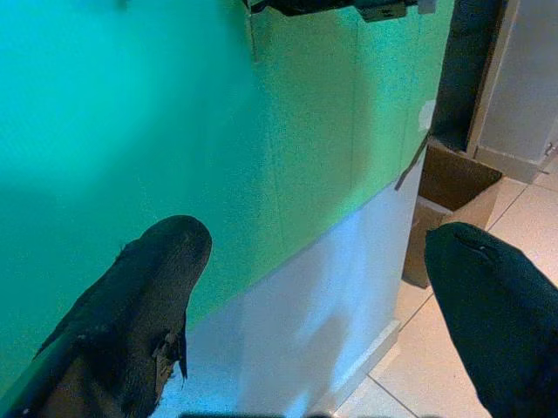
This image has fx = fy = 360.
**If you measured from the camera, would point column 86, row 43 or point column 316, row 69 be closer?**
point column 86, row 43

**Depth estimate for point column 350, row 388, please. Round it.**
79 cm

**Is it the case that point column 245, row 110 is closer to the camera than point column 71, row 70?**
nope

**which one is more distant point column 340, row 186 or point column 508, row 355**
point column 340, row 186

